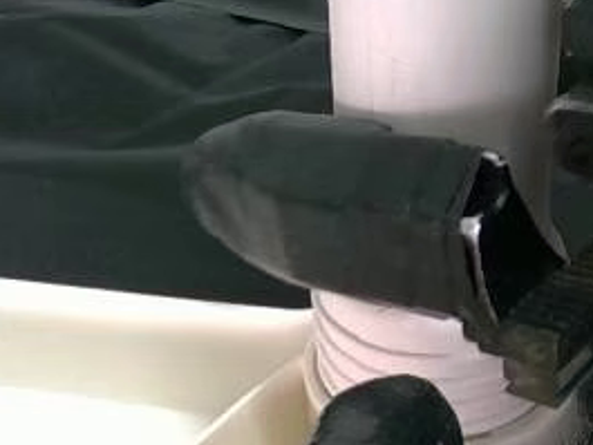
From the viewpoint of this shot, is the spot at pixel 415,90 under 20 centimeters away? yes
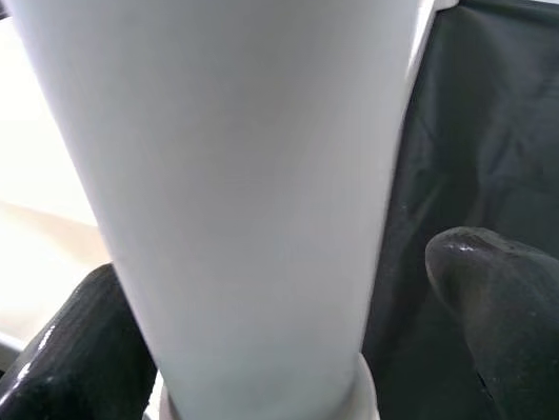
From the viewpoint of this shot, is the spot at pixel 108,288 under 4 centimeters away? no
